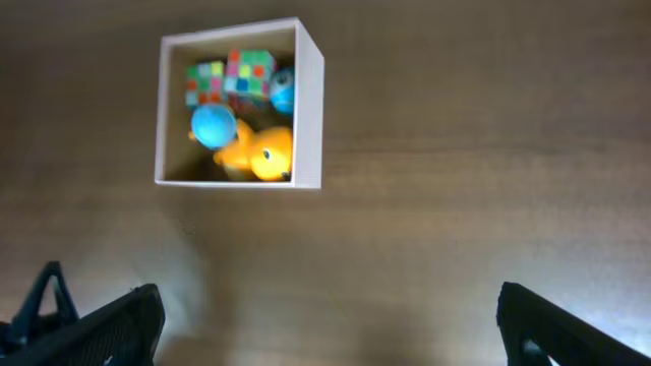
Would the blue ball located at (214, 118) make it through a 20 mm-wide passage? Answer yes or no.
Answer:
No
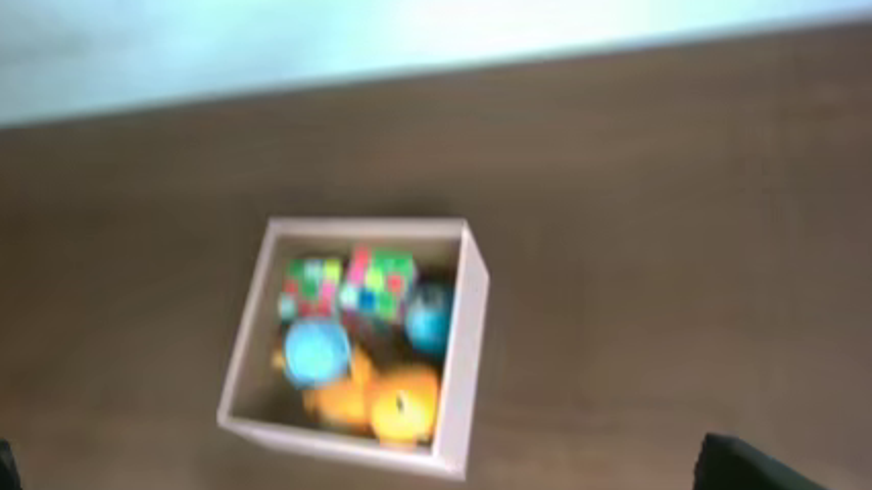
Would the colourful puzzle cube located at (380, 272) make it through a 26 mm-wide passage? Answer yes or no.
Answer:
No
